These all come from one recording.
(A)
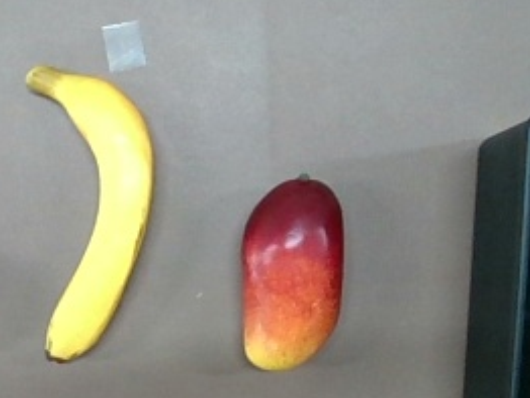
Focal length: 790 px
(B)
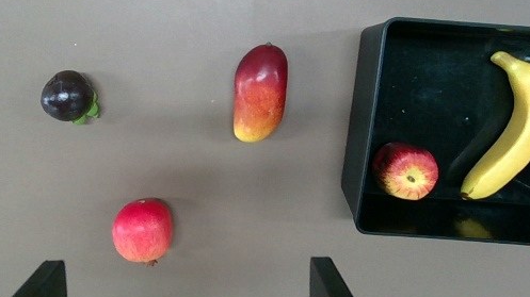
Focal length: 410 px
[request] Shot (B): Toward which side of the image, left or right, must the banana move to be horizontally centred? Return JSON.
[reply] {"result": "left"}
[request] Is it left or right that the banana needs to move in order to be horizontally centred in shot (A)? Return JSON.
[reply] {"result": "right"}
